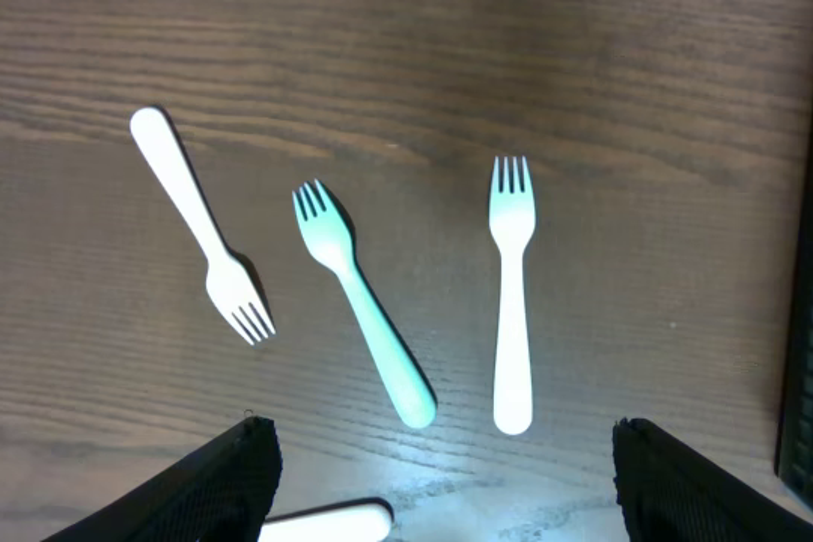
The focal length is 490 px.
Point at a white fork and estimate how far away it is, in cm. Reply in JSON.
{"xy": [231, 288], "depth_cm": 28.9}
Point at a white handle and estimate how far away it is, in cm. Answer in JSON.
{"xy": [151, 127], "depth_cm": 29.8}
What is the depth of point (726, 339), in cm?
28.0
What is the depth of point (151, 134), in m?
0.298
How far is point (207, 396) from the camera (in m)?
0.298
